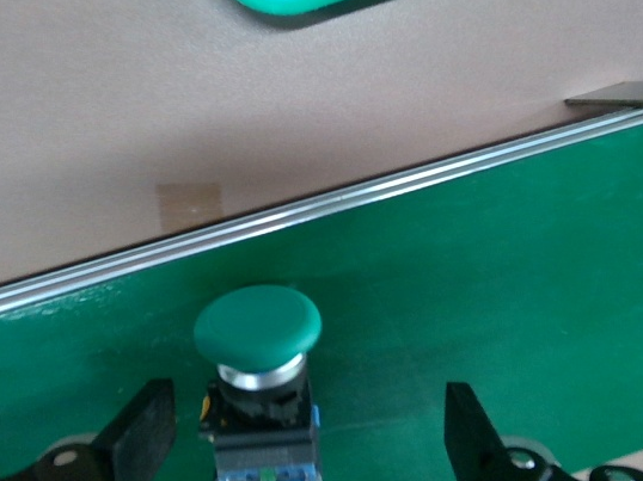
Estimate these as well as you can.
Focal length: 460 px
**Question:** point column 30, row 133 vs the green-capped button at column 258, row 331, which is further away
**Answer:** point column 30, row 133

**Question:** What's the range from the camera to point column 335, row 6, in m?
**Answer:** 0.198 meters

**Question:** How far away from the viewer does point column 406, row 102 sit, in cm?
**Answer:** 21.4 centimeters

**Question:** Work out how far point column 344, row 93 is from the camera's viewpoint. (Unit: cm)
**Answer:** 21.1 centimeters

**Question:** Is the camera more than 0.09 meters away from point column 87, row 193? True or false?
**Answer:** true

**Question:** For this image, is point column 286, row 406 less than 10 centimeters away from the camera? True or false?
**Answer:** false

